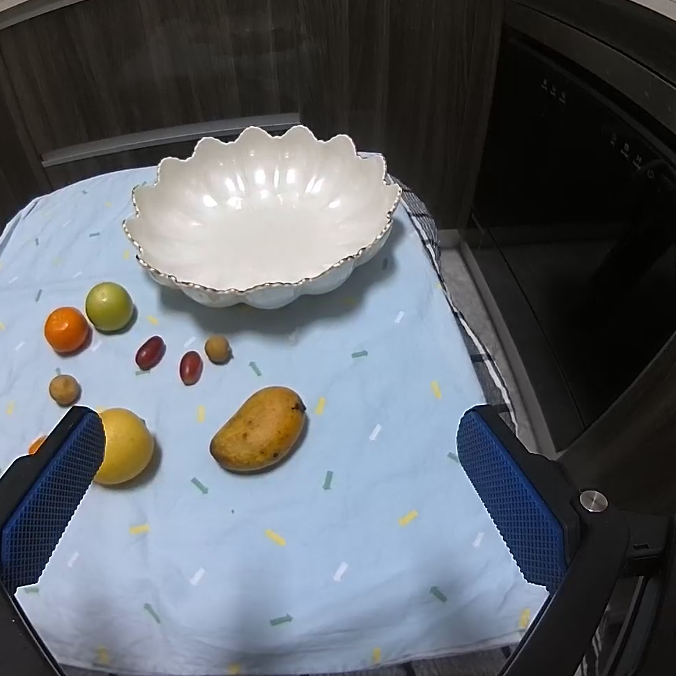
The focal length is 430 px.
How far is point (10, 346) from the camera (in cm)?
39.2
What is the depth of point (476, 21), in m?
0.657
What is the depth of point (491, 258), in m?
0.883
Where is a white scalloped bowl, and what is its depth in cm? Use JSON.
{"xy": [260, 220], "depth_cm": 49.3}
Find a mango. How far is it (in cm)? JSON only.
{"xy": [260, 434], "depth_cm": 28.6}
